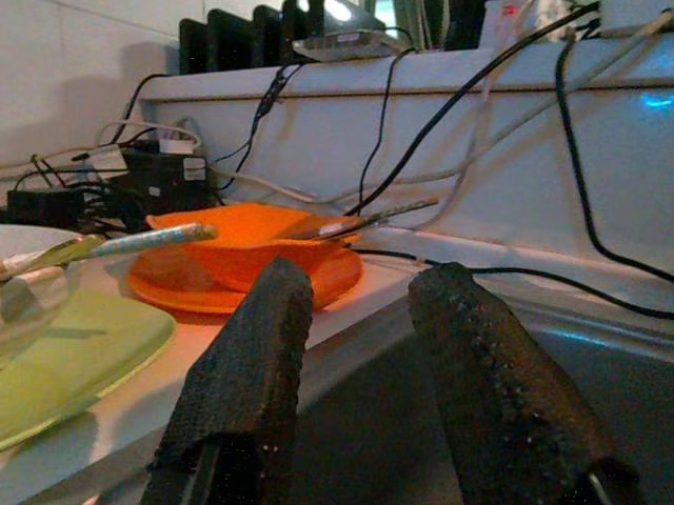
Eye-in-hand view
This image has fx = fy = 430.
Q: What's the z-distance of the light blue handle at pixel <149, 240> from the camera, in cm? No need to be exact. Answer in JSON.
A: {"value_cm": 18}
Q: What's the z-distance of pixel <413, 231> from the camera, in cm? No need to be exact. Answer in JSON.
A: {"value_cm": 51}
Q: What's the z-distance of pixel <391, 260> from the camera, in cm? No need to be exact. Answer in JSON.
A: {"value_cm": 49}
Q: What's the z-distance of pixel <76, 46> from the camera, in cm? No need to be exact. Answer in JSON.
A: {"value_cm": 68}
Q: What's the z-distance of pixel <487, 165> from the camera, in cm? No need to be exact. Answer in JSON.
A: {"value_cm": 44}
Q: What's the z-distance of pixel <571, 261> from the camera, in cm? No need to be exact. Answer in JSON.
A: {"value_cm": 41}
